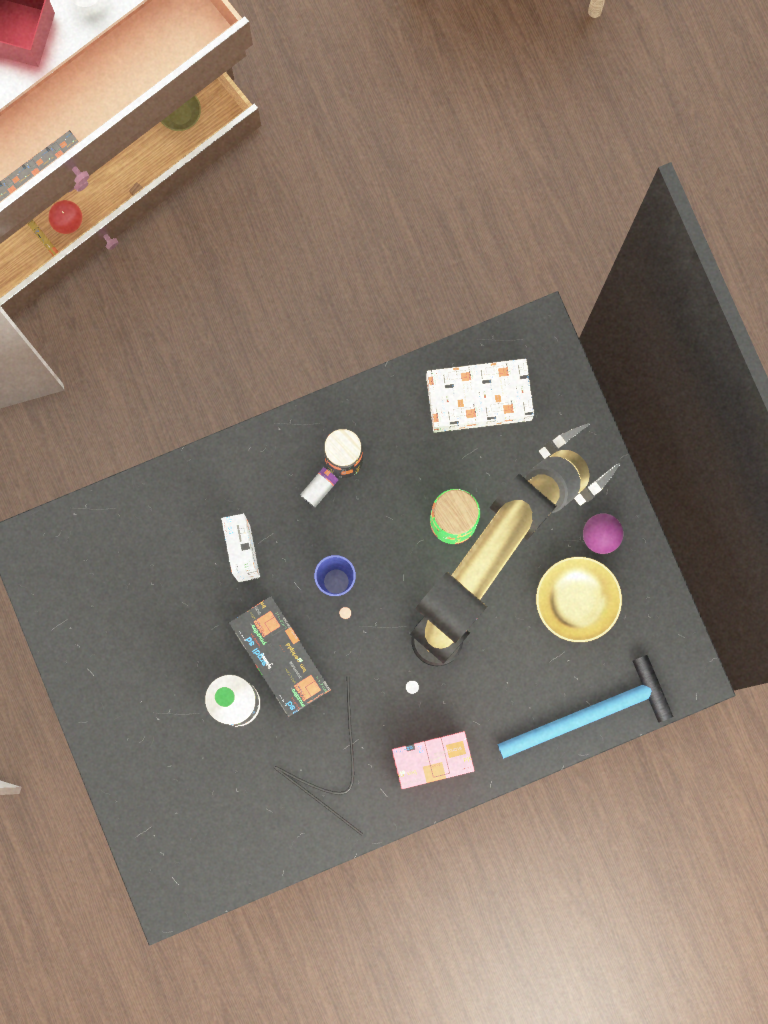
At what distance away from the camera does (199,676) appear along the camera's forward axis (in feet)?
11.781

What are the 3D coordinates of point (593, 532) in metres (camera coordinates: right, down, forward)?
(0.343, 0.034, 3.560)

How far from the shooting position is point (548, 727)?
355.9cm

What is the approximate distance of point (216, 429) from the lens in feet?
14.321

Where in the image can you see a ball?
(603, 533)

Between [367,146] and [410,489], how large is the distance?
3.530 ft

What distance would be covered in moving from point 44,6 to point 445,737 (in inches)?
54.95

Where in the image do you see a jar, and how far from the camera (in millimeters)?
[454, 516], 3487 millimeters

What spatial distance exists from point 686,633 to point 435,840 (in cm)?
89.6

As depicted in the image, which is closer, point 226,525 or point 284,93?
point 226,525

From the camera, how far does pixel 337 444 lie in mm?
3491

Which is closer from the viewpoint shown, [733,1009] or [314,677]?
[314,677]

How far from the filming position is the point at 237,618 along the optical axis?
3.553 m

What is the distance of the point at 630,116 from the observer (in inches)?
174.99

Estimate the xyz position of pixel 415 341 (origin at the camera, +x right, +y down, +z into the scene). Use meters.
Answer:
(0.064, -0.344, 4.388)

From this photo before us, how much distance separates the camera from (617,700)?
11.692 feet

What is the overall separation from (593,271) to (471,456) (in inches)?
35.78

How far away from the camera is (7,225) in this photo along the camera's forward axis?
12.489 feet
